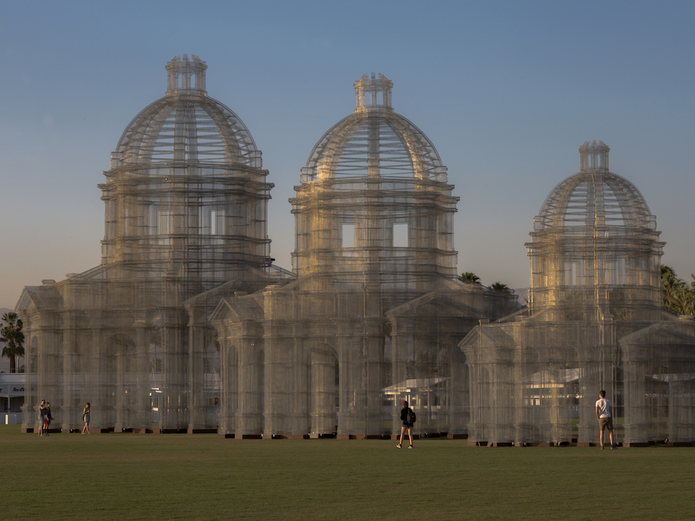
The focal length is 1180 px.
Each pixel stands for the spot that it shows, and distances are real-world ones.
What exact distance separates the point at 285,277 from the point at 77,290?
10.2m

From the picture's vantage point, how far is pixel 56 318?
57613mm

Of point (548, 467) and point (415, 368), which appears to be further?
point (415, 368)

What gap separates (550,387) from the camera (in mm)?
39506

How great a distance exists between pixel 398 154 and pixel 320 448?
52.3ft

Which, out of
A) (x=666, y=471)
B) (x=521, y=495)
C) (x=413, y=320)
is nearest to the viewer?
(x=521, y=495)

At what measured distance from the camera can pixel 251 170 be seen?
187 ft

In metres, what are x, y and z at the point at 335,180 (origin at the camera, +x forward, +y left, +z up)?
(48.84, 0.48, 3.33)

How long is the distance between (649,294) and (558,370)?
224 inches

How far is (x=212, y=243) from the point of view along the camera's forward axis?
5746 centimetres

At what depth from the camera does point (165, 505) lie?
1929cm

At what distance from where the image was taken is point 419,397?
153 feet

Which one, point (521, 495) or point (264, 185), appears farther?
point (264, 185)

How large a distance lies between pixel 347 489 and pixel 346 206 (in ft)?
89.7

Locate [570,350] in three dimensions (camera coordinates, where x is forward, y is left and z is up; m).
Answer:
(38.04, -7.19, -2.90)

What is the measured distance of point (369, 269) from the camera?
159 feet

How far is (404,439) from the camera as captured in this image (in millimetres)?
44096

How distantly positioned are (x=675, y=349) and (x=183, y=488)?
796 inches

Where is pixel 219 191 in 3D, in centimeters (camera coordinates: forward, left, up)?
(5662, 615, 333)

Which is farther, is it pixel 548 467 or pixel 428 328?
pixel 428 328

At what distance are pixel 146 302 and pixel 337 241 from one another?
11.8 m

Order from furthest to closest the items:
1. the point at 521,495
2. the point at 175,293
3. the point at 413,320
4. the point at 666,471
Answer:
the point at 175,293 > the point at 413,320 > the point at 666,471 > the point at 521,495

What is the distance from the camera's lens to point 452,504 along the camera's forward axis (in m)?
19.3
